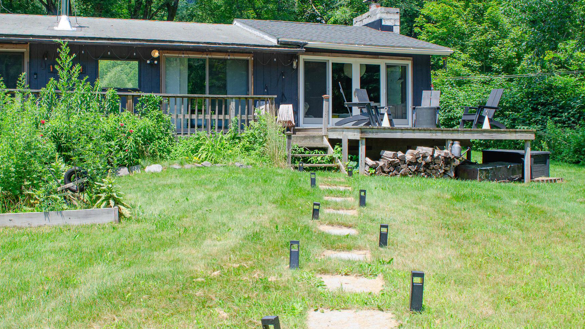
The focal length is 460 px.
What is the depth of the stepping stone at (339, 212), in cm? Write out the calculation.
Opposite edges: (324, 211), (357, 212)
Real size ≈ 38.1 cm
Size in the image = √((357 - 324)² + (212 - 211)²) = 33 px
Distance = focal length × real size / size in the image = 460 × 38.1 / 33 = 531.1 cm
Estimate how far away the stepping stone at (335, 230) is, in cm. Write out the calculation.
Opposite edges: (318, 228), (357, 232)
Real size ≈ 38.2 cm
Size in the image = √((357 - 318)² + (232 - 228)²) = 39 px
Distance = focal length × real size / size in the image = 460 × 38.2 / 39 = 450.6 cm
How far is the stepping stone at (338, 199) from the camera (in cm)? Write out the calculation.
Opposite edges: (323, 198), (354, 199)
Real size ≈ 38.4 cm
Size in the image = √((354 - 323)² + (199 - 198)²) = 31 px
Distance = focal length × real size / size in the image = 460 × 38.4 / 31 = 569.8 cm
